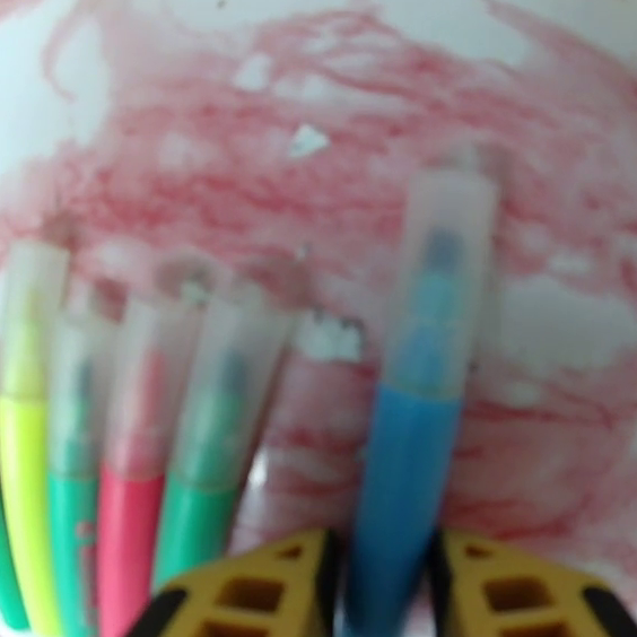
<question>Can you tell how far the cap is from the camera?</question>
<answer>0.08 m</answer>
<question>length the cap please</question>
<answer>0.04 m</answer>
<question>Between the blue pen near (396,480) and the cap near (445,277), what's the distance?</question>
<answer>0.04 m</answer>
